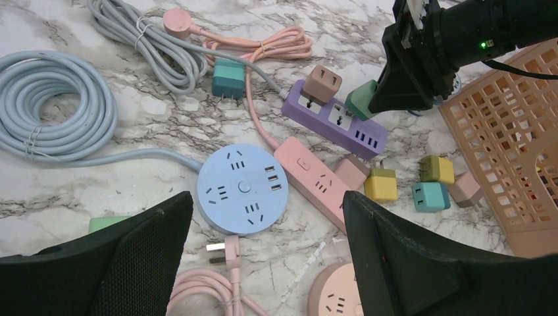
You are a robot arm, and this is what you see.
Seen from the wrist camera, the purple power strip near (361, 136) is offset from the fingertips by 12.5 centimetres right.
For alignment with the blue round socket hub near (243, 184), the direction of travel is left.
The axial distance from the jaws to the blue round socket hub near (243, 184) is 11.2 centimetres.
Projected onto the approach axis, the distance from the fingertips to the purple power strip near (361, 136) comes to 21.1 centimetres.
